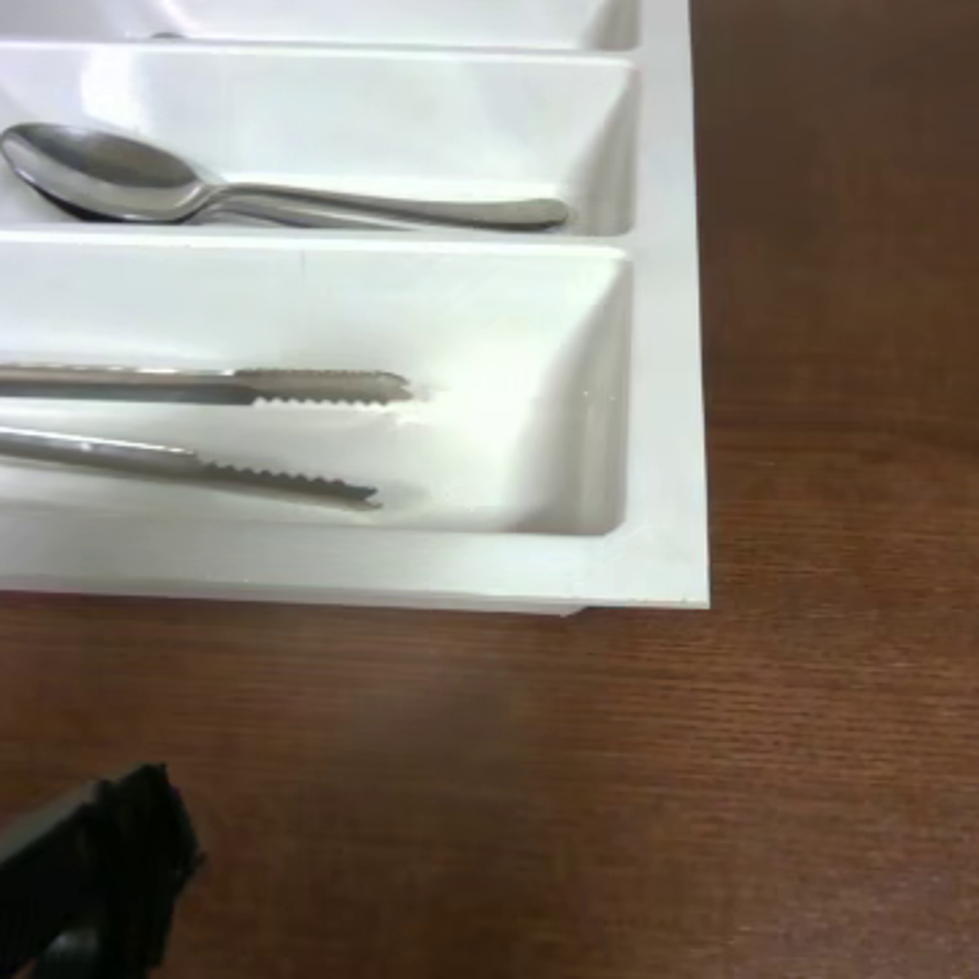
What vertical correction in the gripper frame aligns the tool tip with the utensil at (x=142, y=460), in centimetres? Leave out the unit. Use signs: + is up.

-2.4

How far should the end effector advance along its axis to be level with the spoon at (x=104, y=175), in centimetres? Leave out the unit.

24.1

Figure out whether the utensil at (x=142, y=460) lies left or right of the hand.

left

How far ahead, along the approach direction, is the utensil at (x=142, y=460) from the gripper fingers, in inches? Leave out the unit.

6.0

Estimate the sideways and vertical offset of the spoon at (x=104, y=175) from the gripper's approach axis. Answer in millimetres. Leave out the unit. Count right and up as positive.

(-168, 44)

